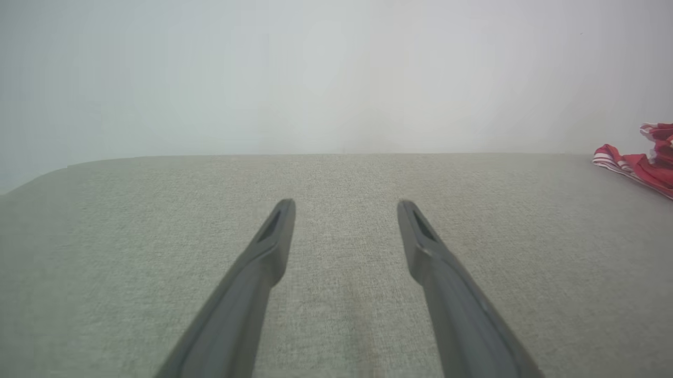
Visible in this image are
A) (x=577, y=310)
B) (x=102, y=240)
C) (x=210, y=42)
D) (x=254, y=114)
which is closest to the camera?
(x=577, y=310)

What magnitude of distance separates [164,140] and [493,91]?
0.71m

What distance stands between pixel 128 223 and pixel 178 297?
109mm

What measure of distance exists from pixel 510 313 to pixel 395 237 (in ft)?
0.31

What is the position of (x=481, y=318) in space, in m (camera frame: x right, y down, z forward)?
(0.035, 0.029, 0.060)

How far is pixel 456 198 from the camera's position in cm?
27.6

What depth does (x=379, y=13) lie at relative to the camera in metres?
0.44

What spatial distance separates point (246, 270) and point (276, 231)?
0.02m

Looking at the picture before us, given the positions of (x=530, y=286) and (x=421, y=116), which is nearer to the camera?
(x=530, y=286)

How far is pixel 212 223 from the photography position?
0.22 meters

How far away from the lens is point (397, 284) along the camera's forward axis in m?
0.18

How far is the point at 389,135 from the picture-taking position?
0.57 m

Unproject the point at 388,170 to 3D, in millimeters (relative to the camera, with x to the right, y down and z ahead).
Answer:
(66, -38, 328)

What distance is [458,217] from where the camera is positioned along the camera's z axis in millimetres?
246

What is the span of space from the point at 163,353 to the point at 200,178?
20.2 cm

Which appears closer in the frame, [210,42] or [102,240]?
[102,240]

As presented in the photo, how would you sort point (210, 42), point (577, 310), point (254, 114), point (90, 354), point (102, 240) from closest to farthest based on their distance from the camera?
point (90, 354)
point (577, 310)
point (102, 240)
point (210, 42)
point (254, 114)

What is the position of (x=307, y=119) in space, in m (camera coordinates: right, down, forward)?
(-0.063, -0.166, 0.523)

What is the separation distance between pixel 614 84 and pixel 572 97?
0.395 feet

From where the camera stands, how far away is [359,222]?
0.23 meters

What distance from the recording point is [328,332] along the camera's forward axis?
150 mm

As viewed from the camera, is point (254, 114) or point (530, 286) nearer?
point (530, 286)

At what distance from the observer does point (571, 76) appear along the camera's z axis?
55.8cm
